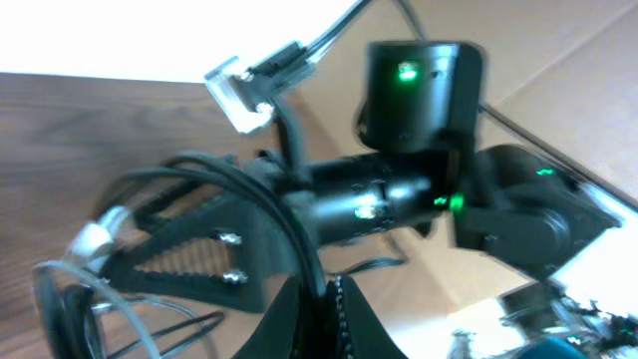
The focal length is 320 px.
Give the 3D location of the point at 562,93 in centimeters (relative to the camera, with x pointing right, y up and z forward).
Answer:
(51.2, 18.4, 67.9)

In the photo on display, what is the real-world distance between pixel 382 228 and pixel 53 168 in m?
0.397

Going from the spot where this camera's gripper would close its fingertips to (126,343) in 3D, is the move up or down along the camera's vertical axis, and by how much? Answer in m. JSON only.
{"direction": "down", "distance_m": 0.136}

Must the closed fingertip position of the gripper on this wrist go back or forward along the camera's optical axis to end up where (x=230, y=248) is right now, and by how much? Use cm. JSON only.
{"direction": "forward", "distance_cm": 5.8}

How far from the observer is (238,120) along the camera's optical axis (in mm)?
168

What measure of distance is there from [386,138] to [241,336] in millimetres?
358

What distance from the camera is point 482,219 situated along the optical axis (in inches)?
7.18

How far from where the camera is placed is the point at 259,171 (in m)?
0.184

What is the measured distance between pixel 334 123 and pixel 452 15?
0.403 m

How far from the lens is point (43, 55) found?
425mm

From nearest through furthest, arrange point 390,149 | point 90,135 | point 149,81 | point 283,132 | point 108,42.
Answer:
point 283,132 < point 390,149 < point 90,135 < point 108,42 < point 149,81

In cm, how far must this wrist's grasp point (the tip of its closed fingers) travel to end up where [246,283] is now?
7.2

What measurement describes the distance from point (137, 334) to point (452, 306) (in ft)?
2.673

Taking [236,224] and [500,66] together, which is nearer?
[236,224]

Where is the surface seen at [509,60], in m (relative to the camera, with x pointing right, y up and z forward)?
(0.417, 0.264, 0.709)

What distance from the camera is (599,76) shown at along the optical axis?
0.644m

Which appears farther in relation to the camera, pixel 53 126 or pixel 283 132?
pixel 53 126

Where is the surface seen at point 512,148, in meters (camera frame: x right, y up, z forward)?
(0.137, 0.023, 0.229)

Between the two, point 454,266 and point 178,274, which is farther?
point 454,266

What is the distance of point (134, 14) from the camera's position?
464 mm

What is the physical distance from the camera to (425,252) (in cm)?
93.2

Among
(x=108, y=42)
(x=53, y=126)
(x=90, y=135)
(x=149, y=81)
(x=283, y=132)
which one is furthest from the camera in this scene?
(x=149, y=81)

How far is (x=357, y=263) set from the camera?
2.309ft

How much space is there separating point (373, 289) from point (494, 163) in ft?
1.771

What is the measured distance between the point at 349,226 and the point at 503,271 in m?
0.811

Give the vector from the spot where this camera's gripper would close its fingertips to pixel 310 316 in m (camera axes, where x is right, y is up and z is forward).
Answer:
(-0.002, 0.000, -0.015)

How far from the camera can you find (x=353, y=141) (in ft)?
3.097
